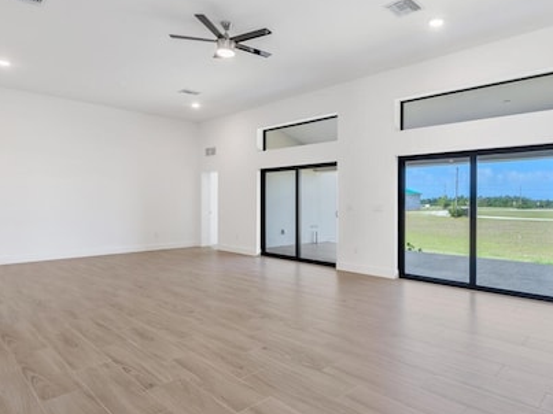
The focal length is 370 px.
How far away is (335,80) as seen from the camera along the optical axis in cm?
630

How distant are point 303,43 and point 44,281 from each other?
5107 millimetres

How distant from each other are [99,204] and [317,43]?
621 centimetres

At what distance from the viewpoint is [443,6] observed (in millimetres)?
3609

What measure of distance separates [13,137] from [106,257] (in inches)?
112

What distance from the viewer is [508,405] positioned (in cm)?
219

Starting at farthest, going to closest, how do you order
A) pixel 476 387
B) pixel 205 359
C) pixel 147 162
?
pixel 147 162 → pixel 205 359 → pixel 476 387

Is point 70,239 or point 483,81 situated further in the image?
point 70,239

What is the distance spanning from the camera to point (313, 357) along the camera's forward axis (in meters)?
3.03

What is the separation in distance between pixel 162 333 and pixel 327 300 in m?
1.90

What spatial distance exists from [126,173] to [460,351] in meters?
8.05

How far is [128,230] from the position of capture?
9117 mm

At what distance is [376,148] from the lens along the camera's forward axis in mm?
5910

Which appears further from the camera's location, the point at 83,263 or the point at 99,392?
the point at 83,263

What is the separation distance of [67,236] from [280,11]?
261 inches

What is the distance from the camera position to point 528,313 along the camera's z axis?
12.5 ft

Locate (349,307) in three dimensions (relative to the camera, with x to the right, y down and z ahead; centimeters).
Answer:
(86, 115, 429)

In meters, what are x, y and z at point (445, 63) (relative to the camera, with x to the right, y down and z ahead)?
(2.42, -2.05, 4.94)

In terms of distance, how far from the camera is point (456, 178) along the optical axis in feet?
16.7

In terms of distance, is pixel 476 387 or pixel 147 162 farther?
pixel 147 162

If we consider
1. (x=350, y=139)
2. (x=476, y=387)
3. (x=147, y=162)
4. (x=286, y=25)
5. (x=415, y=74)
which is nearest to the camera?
(x=476, y=387)

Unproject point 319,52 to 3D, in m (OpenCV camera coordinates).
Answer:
(0.62, -2.17, 5.07)

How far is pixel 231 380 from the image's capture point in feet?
8.99
